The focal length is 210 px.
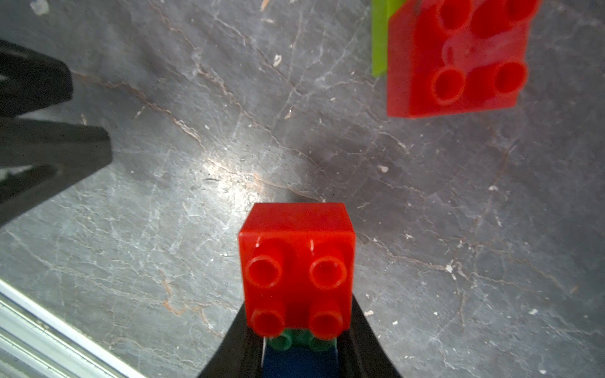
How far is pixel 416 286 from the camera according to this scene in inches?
5.07

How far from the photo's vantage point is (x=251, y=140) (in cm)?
10.8

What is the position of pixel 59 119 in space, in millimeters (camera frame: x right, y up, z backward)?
(-122, 31, -108)

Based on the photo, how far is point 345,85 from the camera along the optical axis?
0.099 metres

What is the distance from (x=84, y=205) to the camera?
0.121 m

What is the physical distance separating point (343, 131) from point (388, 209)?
0.153 ft

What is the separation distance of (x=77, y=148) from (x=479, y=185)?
0.570ft

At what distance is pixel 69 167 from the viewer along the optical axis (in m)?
0.073

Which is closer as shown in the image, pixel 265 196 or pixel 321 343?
pixel 321 343

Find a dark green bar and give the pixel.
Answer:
[295,341]

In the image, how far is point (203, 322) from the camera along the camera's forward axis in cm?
14.2

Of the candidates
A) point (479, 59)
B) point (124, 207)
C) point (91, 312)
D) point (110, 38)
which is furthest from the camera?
point (91, 312)

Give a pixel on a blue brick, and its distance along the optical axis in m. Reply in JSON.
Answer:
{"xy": [300, 360], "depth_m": 0.070}

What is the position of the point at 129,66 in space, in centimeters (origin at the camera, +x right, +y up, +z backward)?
(-8.0, 5.2, -10.0)

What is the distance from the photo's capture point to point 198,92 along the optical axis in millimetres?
102

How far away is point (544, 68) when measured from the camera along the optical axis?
0.310 feet

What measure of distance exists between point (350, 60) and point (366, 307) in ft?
0.433

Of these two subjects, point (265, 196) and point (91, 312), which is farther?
point (91, 312)

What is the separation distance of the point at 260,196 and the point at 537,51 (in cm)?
14.1
